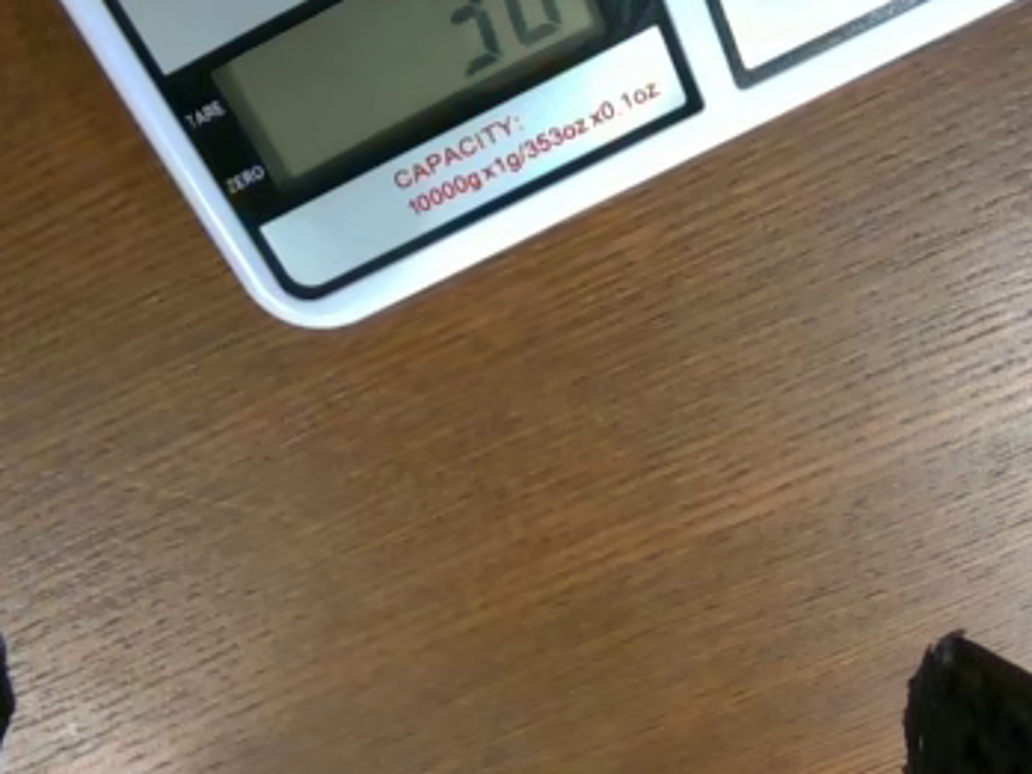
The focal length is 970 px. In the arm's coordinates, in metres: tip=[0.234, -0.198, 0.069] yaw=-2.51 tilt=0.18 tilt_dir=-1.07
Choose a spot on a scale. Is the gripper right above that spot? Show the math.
Scale: pixel (437, 13)
Where the gripper would land: (465, 409)
Error right in the image ≈ -0.004 m
Error up in the image ≈ 0.065 m
Image right, in the arm's axes = (cos(yaw), sin(yaw)) = (cos(-2.51), sin(-2.51)) = (-0.807, -0.590)
Image up, in the arm's axes = (-sin(yaw), cos(yaw)) = (0.590, -0.807)
Move = error right × image right + error up × image up = -0.004 × (-0.807, -0.590) + 0.065 × (0.590, -0.807) = (0.042, -0.050) m
Target = tip + move = (0.234, -0.198) + (0.042, -0.050) = (0.276, -0.248) m
Length of the move = √(0.042² + (-0.050)²) = 0.065 m
Lined up (within 0.02 m)? 0.065 ≥ 0.02, so no
